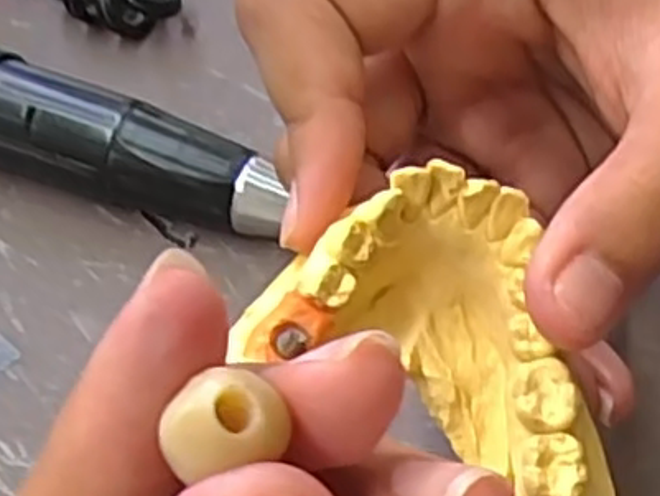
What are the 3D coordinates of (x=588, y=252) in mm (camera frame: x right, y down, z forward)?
(37, 1, 139)

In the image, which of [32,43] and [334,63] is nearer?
[334,63]

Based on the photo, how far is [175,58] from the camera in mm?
286

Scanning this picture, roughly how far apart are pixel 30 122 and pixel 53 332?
0.052 m

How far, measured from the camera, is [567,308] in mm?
137

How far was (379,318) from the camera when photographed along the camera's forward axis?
0.523ft

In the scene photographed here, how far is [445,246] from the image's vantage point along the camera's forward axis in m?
0.151

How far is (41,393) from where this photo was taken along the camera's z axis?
0.235m

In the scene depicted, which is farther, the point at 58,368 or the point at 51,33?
the point at 51,33

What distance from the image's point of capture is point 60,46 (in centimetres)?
29.4

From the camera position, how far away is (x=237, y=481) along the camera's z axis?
0.080m

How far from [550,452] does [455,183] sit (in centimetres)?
4.2

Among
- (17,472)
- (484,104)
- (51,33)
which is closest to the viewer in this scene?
(484,104)

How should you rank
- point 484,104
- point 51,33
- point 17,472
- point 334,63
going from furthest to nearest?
point 51,33
point 17,472
point 484,104
point 334,63

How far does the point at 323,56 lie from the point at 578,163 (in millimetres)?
68

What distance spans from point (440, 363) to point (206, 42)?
0.162m

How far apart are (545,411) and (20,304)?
0.503 ft

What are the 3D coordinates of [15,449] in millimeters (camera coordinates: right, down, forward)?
(-74, 47, 228)

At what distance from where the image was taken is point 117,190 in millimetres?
248

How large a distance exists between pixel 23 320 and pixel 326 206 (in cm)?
12.2

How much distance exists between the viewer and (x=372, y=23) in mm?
164

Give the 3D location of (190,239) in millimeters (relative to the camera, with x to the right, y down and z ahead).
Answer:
(-36, -2, 252)

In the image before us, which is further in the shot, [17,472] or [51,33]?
[51,33]
